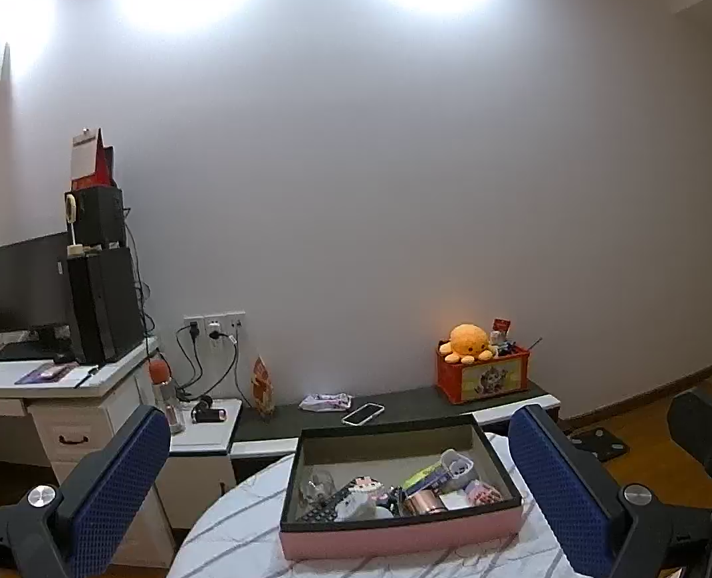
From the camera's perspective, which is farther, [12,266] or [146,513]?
[12,266]

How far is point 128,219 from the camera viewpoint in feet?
4.549

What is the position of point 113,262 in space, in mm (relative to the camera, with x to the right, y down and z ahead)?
(-808, -88, 1197)

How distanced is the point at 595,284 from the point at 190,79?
1.974 meters

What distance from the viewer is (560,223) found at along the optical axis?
163.9 cm

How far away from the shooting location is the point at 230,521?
1.517 feet

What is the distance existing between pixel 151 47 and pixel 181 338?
3.939 ft

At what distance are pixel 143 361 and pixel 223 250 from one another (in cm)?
50.2

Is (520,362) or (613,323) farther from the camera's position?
(613,323)

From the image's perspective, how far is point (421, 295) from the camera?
158.6 centimetres

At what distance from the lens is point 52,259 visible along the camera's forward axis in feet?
3.966

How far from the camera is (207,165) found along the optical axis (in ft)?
4.615

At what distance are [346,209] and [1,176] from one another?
1.570m

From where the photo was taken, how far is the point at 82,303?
1.083 meters

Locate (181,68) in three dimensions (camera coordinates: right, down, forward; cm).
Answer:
(-67.4, -87.3, 133.8)

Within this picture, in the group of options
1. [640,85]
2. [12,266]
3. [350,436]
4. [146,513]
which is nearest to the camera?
[350,436]

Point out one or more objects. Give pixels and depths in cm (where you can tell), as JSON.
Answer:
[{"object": "white desk", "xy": [9, 386], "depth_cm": 89.3}, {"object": "phone", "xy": [363, 414], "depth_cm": 142.5}, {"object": "red box", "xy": [482, 377], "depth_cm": 143.6}, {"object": "copper-coloured cylinder", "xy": [423, 503], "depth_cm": 43.5}, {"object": "orange plush octopus", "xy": [469, 343], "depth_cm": 142.6}, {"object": "low dark bench", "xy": [399, 417]}]

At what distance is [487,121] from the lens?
1.537 metres
